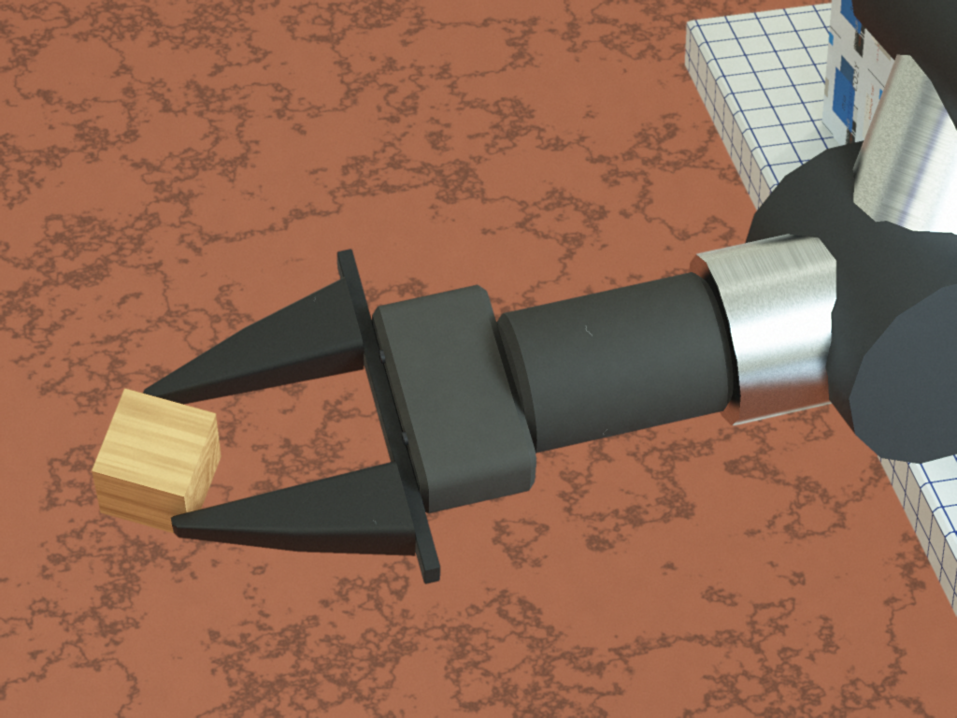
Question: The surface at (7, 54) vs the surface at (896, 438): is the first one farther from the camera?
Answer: yes

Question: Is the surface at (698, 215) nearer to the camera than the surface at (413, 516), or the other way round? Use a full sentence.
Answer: In the depth comparison of the surface at (413, 516) and the surface at (698, 215), the closer one is the surface at (413, 516).

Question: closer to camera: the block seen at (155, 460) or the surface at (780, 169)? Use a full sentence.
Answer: Checking the block seen at (155, 460) against the surface at (780, 169), the one with less depth is the block seen at (155, 460).

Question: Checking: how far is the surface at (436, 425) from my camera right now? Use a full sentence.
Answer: The range from the camera to the surface at (436, 425) is 1.08m.

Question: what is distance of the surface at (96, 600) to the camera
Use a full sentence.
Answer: The camera sees the surface at (96, 600) at a depth of 2.48m.

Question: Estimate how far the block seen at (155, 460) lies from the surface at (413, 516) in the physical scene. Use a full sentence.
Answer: The distance of the surface at (413, 516) from the block seen at (155, 460) is about 0.09m.

